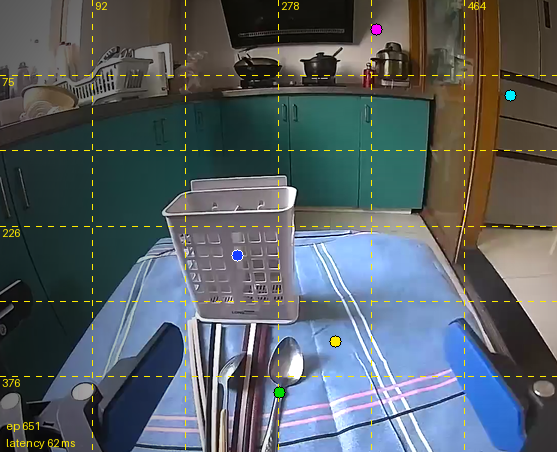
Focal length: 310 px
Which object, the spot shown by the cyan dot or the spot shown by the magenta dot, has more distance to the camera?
It's the spot shown by the magenta dot.
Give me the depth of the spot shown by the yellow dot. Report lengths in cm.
The spot shown by the yellow dot sits about 34.3 centimeters away.
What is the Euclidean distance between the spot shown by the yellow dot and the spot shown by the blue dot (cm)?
Around 14.9 centimeters, point to point.
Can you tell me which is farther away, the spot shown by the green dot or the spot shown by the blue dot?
My answer is the spot shown by the blue dot.
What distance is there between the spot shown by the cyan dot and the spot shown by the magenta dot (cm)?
About 107.3 centimeters.
